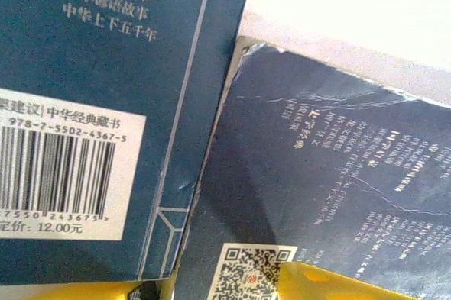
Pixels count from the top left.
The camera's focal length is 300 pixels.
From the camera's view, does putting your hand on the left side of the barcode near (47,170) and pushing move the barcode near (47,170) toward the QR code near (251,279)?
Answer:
yes
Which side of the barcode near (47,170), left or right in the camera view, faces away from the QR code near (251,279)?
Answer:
left
